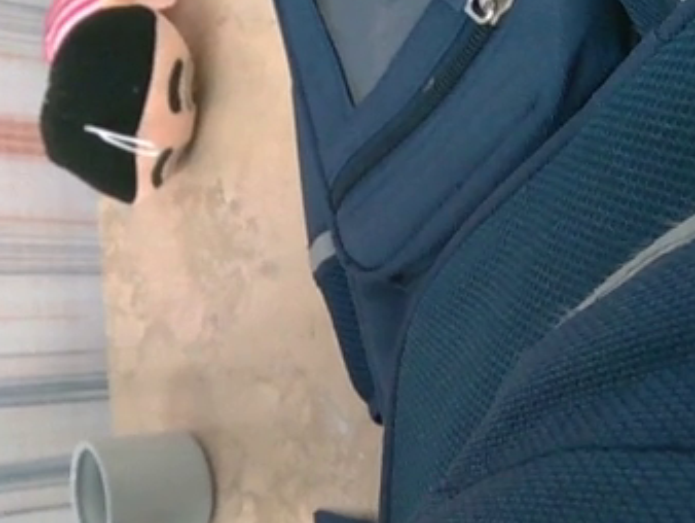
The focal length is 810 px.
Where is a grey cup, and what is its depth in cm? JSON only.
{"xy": [140, 493], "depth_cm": 49.8}
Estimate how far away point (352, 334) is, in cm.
29.1
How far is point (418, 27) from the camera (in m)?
0.23
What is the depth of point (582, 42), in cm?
18.0
